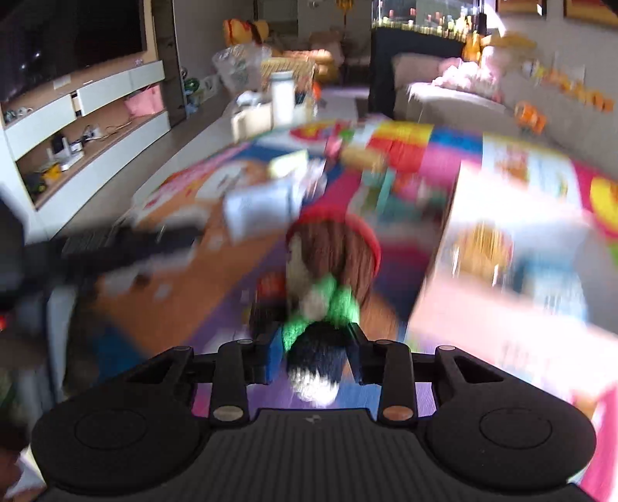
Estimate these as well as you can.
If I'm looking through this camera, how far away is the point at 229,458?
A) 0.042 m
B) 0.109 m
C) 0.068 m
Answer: A
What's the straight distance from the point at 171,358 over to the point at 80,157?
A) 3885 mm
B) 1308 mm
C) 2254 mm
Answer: C
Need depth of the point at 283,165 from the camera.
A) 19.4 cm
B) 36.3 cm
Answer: B
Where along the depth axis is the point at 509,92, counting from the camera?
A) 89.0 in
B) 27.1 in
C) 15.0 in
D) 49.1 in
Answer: D
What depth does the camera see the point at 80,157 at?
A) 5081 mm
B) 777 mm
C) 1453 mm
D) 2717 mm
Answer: C
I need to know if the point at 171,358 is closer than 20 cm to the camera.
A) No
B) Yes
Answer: B
